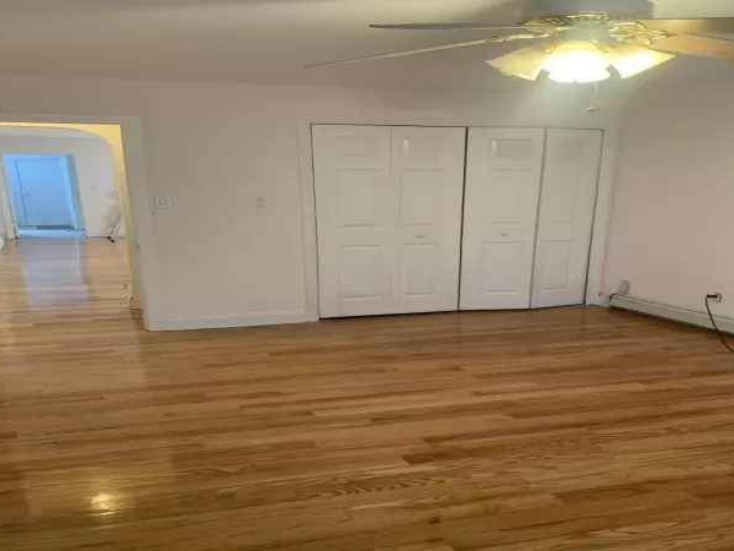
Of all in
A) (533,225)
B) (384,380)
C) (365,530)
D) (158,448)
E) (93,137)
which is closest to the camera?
(365,530)

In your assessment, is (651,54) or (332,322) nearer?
(651,54)

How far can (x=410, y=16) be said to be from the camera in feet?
8.48

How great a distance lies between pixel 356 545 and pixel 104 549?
955mm

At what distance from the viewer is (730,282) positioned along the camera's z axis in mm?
4329

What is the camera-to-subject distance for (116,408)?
128 inches

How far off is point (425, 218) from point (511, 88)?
1382 mm

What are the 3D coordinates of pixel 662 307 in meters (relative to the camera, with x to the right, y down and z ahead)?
(2.78, 0.31, 4.80)

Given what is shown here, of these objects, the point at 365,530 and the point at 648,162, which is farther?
the point at 648,162

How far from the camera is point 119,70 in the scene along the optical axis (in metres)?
3.98

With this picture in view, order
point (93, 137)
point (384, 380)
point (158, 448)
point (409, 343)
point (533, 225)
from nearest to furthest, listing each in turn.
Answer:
point (158, 448), point (384, 380), point (409, 343), point (533, 225), point (93, 137)

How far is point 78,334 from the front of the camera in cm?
467

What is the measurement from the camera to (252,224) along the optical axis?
470 cm

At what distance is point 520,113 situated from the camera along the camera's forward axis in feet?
15.9

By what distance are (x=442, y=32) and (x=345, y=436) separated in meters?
2.24

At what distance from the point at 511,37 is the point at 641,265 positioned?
3764 millimetres

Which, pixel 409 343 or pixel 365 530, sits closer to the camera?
pixel 365 530

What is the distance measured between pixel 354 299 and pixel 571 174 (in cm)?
246

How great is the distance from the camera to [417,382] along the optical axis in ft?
11.6

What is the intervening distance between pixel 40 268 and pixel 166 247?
13.3 ft

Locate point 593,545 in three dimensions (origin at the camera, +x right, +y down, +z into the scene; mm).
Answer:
(883, 1049, 2001)

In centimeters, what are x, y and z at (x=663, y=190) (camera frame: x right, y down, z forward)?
(276, -79, 474)

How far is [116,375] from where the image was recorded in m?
3.77
